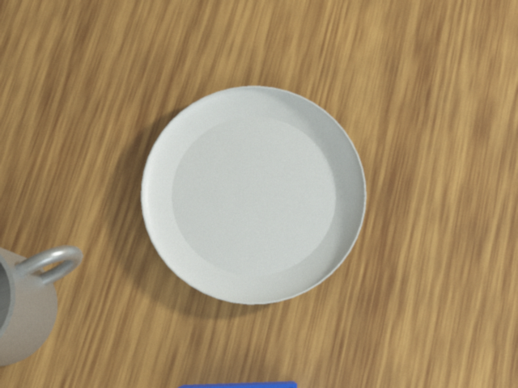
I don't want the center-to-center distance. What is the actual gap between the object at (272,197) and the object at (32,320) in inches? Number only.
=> 2.0
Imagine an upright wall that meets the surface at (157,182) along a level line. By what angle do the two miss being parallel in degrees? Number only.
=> 69
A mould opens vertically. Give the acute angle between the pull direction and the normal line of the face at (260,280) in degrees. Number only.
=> 15
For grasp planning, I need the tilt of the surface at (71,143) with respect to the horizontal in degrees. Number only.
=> 0
